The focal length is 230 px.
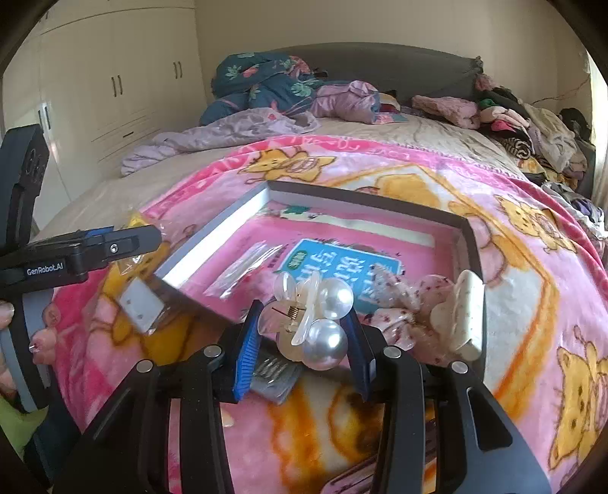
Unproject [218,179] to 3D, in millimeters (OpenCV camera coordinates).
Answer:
(-184, -154, 477)

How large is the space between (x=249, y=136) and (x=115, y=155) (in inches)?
68.39

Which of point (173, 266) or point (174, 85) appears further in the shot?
point (174, 85)

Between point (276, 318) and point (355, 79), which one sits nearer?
point (276, 318)

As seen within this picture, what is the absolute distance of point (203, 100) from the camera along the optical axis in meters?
2.263

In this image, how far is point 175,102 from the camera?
6.243 feet

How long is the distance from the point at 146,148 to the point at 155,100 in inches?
61.67

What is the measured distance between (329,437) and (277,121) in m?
0.960

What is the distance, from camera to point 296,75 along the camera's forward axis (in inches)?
41.72

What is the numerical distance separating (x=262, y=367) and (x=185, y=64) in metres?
2.994

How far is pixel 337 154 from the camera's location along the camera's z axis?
0.551m

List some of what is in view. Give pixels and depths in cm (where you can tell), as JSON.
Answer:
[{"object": "blue card", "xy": [342, 270], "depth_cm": 24.1}, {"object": "clear packet", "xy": [243, 270]}, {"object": "pearl hair clip", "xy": [315, 319], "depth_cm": 9.5}, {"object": "floral scrunchie", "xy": [403, 319], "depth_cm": 16.0}, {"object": "small grey packet", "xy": [274, 376], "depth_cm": 14.3}, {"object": "headboard", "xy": [380, 68], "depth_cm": 137.8}]

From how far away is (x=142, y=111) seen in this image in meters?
1.588

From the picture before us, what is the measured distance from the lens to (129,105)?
1412 millimetres

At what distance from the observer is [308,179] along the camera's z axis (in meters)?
0.432

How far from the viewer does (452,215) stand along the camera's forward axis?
0.255m

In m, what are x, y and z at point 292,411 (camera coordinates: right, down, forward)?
(-0.007, 0.118, 0.142)

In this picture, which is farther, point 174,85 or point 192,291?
point 174,85
